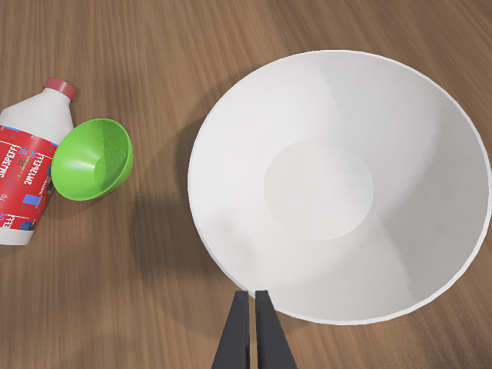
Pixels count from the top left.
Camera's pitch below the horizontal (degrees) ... 70°
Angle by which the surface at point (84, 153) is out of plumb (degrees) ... 35°
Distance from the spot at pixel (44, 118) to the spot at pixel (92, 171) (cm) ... 7 centimetres
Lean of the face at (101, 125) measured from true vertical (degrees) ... 24°
